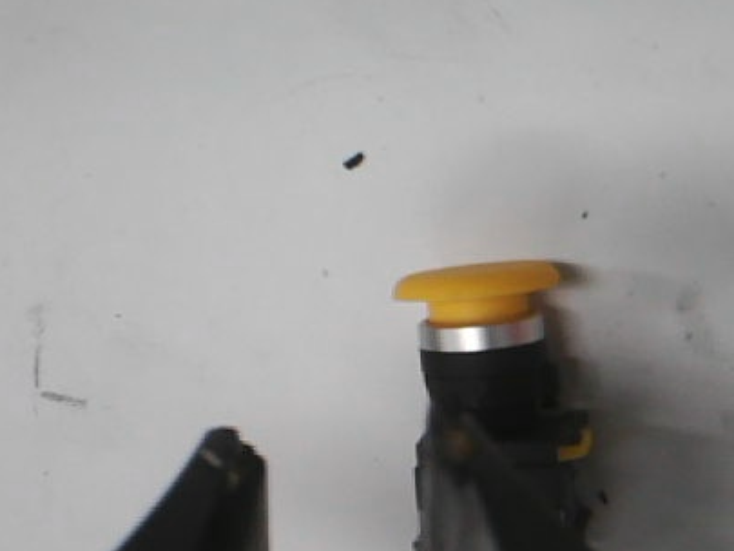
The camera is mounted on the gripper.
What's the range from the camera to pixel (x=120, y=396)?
10.4 inches
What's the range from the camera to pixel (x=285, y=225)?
9.7 inches
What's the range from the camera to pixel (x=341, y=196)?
9.5 inches
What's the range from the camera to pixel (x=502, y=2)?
8.9 inches
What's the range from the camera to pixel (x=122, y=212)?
10.3 inches
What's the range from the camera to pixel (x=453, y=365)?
8.0 inches
